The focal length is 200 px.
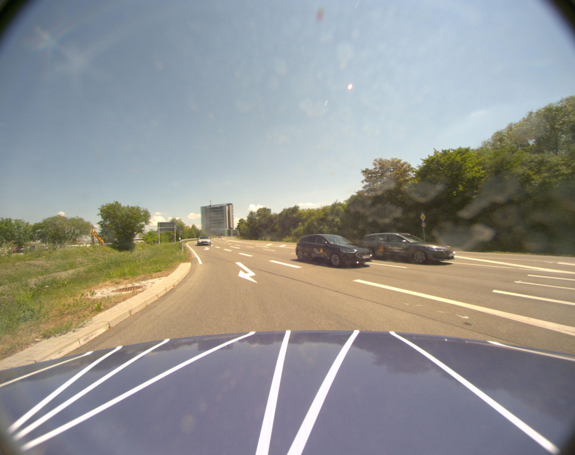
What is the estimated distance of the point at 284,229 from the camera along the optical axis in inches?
1985

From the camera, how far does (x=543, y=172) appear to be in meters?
15.2

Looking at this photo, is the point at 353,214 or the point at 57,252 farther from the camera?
the point at 353,214

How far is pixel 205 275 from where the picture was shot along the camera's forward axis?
8046 millimetres

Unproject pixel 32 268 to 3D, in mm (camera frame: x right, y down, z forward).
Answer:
(-16844, 2534, 13257)

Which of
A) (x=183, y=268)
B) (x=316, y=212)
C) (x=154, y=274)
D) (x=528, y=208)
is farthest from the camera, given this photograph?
(x=316, y=212)

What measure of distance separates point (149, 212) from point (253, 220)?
37065mm

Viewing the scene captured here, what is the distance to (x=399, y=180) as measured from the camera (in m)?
26.2

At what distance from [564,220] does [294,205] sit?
124 feet

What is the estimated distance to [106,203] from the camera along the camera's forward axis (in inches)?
1198

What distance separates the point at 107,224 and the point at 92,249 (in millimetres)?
9132

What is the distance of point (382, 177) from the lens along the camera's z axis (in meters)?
23.3

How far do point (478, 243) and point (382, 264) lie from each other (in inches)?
514

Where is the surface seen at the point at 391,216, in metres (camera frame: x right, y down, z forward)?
(11.83, -1.53, 23.29)

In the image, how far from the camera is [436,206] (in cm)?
2001

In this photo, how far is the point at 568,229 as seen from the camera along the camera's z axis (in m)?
13.6

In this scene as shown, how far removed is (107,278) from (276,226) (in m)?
46.7

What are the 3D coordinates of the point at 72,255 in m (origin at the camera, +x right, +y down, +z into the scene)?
(-20.98, 2.45, 19.62)

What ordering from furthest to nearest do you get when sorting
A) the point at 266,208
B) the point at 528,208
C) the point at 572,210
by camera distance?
the point at 266,208
the point at 528,208
the point at 572,210

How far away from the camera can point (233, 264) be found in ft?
35.8

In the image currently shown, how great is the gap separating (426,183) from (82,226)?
7395cm

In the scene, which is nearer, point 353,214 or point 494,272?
point 494,272

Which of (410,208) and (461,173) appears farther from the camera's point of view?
(410,208)
